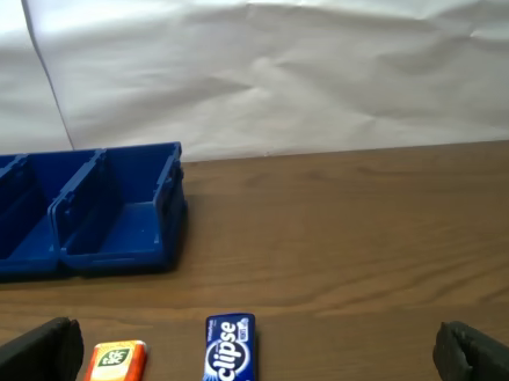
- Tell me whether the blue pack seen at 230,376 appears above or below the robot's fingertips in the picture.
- Below.
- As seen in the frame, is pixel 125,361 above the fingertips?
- No.
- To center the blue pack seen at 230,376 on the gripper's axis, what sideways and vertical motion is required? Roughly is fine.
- Left: 2 cm, down: 15 cm.
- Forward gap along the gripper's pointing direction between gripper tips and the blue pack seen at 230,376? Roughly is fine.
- 9 cm.
